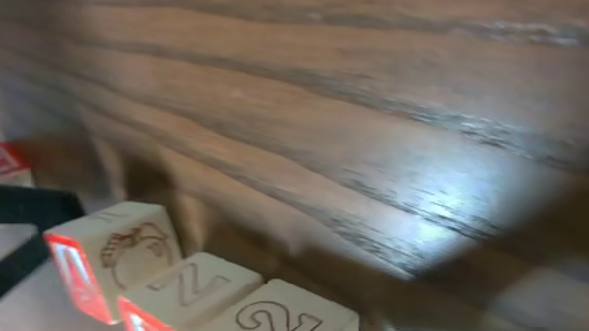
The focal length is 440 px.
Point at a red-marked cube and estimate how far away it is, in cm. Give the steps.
Location: (114, 246)
Edges: (64, 283), (175, 238)
Size in the image = √((175 - 64)² + (283 - 238)²) = 120 px
Physical size ≈ 3.9 cm
Distance = focal length · physical size / size in the image = 440 · 3.9 / 120 = 14.3 cm
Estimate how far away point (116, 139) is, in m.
0.148
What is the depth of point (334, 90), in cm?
8.5
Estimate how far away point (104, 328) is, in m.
0.242
